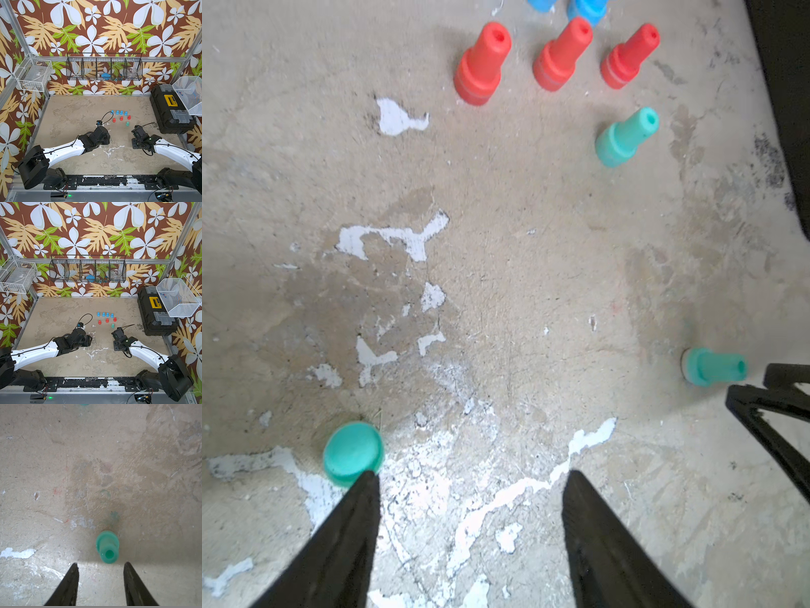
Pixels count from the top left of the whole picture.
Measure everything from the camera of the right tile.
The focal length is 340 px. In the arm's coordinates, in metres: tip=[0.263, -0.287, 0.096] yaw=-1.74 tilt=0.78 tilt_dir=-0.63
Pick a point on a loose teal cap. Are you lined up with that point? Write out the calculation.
Loose teal cap: pixel (354, 453)
Where the gripper would land if lowered vertically: (408, 441)
Offset right in the image: about -0.026 m
Offset up in the image: about -0.002 m
Image right, in the arm's axes = (cos(yaw), sin(yaw)) = (cos(-1.74), sin(-1.74)) = (-0.168, -0.986)
Image up, in the arm's axes = (-sin(yaw), cos(yaw)) = (0.986, -0.168)
Move = offset right * image right + offset up * image up = -0.026 * (-0.168, -0.986) + (-0.002) * (0.986, -0.168) = (0.002, 0.026) m
Target = tip + move = (0.263, -0.287) + (0.002, 0.026) = (0.265, -0.261) m
Length of the move = sqrt(0.002^2 + 0.026^2) = 0.026 m
Lined up (within 0.02 m)? 0.026 >= 0.02, so no
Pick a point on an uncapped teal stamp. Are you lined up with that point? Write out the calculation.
Uncapped teal stamp: pixel (711, 366)
Where the gripper would land if lowered vertically: (408, 441)
Offset right in the image: about 0.205 m
Offset up in the image: about 0.035 m
Image right, in the arm's axes = (cos(yaw), sin(yaw)) = (cos(-1.74), sin(-1.74)) = (-0.168, -0.986)
Image up, in the arm's axes = (-sin(yaw), cos(yaw)) = (0.986, -0.168)
Move = offset right * image right + offset up * image up = 0.205 * (-0.168, -0.986) + 0.035 * (0.986, -0.168) = (0.000, -0.208) m
Target = tip + move = (0.263, -0.287) + (0.000, -0.208) = (0.263, -0.495) m
Length of the move = sqrt(0.000^2 + (-0.208)^2) = 0.208 m
Lined up (within 0.02 m)? 0.208 >= 0.02, so no
